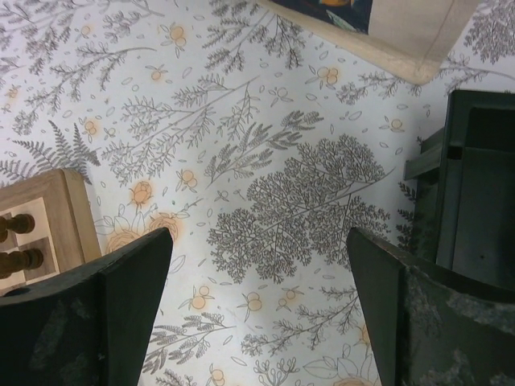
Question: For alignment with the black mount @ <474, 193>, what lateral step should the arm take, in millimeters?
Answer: Looks like 161 mm to the right.

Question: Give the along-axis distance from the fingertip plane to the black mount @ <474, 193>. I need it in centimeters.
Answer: Something like 6.9 cm.

